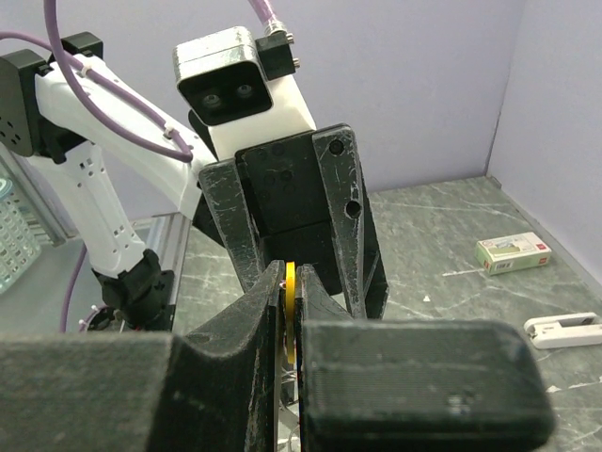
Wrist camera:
**Question:** need distance the small box at 519,251 to the white clip at 571,330
Reply in plain English.
**Answer:** ~154 mm

**Question:** Not the length, the width: how wide is the small box? Reply in plain English.
**Answer:** My estimate is 63 mm.

**Question:** Which is at less depth: the small box or the white clip at 571,330? Reply in plain English.
**Answer:** The white clip sits closer.

